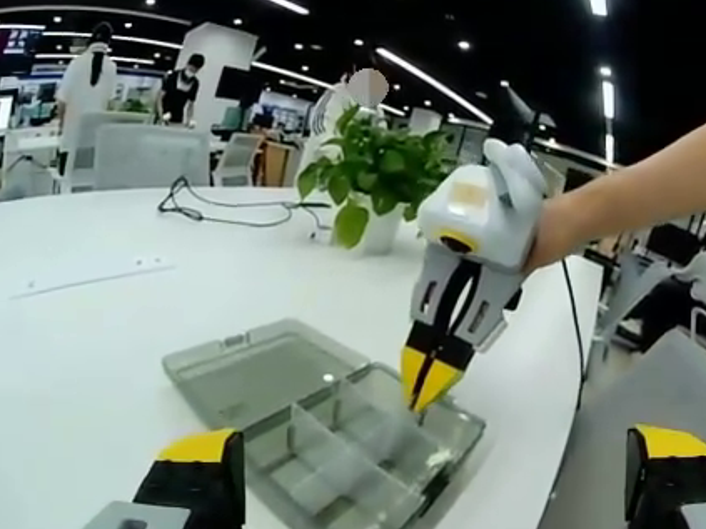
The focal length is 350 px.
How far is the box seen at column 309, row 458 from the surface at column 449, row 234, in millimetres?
Approximately 193 mm.
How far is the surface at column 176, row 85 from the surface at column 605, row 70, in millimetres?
Approximately 4843 mm.
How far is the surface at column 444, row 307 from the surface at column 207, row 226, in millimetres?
Approximately 622 mm.
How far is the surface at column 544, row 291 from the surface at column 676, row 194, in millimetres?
Approximately 665 mm.
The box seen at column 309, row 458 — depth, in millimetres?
Approximately 239 mm.
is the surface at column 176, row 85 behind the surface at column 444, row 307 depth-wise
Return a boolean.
True
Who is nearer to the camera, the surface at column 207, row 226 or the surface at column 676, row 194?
The surface at column 676, row 194.
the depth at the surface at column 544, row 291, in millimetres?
Approximately 803 mm.
